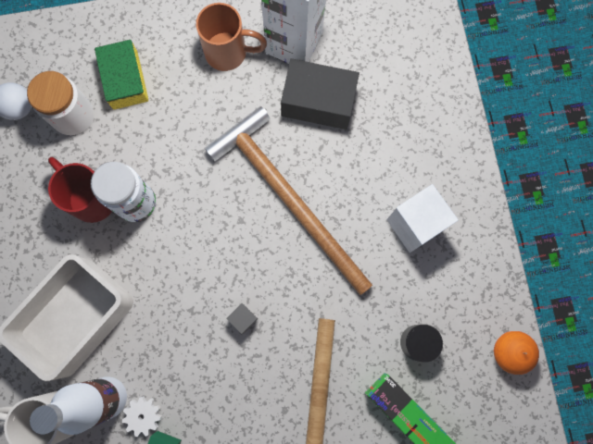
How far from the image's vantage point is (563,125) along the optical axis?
5.483 feet

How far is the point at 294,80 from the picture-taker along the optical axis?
0.921 m

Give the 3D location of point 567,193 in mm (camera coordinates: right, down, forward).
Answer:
(726, -76, 1637)

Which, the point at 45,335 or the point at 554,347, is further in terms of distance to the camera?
the point at 554,347

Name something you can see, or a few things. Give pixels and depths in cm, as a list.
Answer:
- cylinder (422, 342): 86.8 cm
- ball (13, 101): 92.0 cm

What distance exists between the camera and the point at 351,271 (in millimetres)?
906

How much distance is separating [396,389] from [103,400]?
39.7cm

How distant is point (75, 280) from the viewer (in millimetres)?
921

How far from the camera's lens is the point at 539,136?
166.5 cm

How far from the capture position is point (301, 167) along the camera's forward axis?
96.0 cm

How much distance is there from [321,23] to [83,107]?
0.387 metres

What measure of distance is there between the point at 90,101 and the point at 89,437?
0.514 metres

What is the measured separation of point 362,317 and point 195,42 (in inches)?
20.38

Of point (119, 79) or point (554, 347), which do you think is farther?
point (554, 347)

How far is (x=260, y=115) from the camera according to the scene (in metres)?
0.947

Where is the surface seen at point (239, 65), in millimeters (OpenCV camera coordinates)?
(-92, -254, 988)

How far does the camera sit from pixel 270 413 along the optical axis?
2.928 ft
